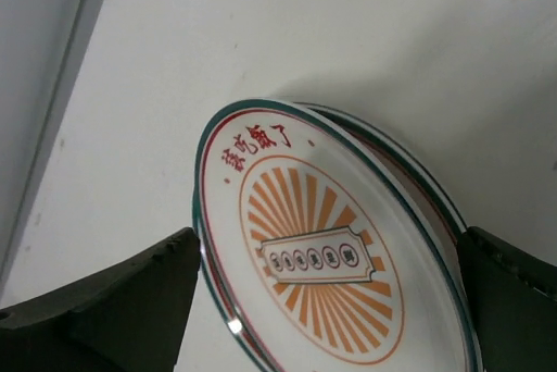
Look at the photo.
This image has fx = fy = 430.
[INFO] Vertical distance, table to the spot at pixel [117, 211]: 0.0 cm
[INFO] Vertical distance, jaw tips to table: 6.0 cm
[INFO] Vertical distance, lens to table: 16.7 cm
